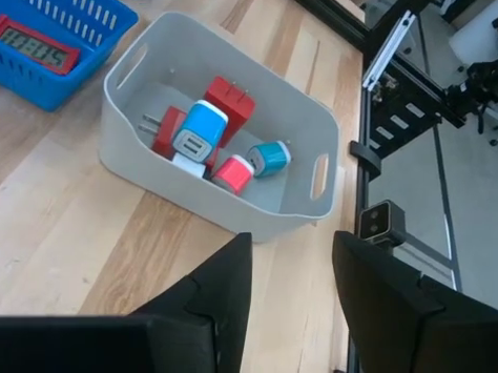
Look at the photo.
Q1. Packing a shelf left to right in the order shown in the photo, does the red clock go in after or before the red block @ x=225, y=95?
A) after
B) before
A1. B

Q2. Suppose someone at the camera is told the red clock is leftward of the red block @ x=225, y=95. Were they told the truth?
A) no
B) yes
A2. B

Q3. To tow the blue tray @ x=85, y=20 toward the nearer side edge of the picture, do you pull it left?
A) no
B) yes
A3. B

